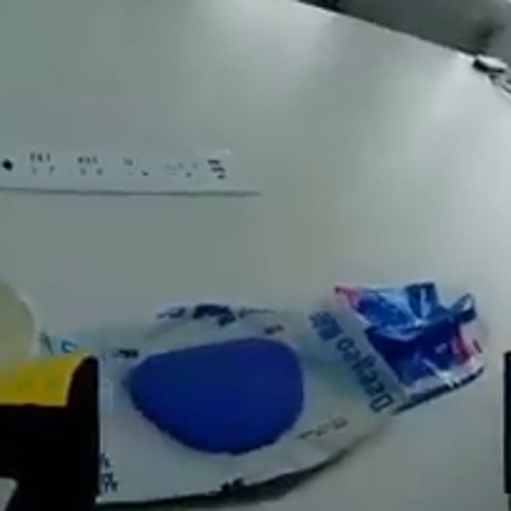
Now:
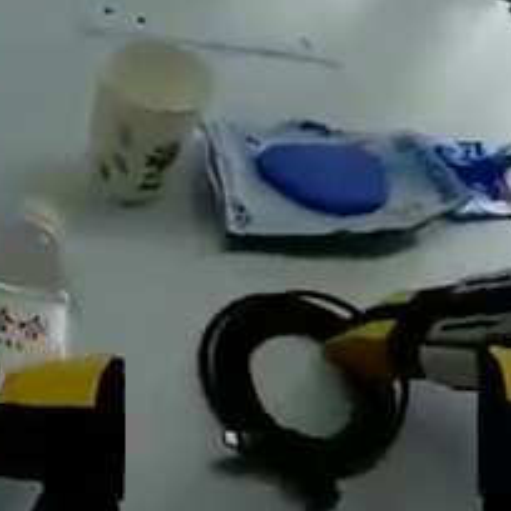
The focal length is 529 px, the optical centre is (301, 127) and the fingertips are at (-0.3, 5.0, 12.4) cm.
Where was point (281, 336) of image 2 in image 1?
out of view
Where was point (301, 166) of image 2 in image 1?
[187, 387]
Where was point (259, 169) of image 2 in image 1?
[132, 395]
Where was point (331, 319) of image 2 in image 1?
out of view
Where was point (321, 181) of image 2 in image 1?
[212, 407]
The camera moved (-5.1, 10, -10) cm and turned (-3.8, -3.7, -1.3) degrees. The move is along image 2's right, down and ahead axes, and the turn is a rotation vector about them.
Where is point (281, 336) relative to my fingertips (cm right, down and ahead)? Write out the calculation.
In image 1: out of view, so can't triangulate
Depth by eye ≈ 27.6 cm
Right of the camera ≈ -1.1 cm
Down from the camera ≈ 11.6 cm
From the fingertips = (right, down, depth) − fingertips = (-1.1, 11.6, 27.6) − (-0.3, 5.0, 12.4) = (-0.8, 6.6, 15.2) cm
Between the fingers? no
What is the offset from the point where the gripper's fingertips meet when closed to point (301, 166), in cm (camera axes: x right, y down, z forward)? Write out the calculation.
In image 1: (187, 387)
Lens distortion: too large to triangulate
Depth by eye ≈ 38.5 cm
Right of the camera = (x − centre x) × depth / focal length = (301 − 301) × 38.5 / 529 = 0.0 cm
Down from the camera = (y − centre y) × depth / focal length = (166 − 127) × 38.5 / 529 = 2.8 cm
From the fingertips = (right, down, depth) − fingertips = (0.0, 2.8, 38.5) − (-0.3, 5.0, 12.4) = (0.3, -2.2, 26.1) cm
Between the fingers? no
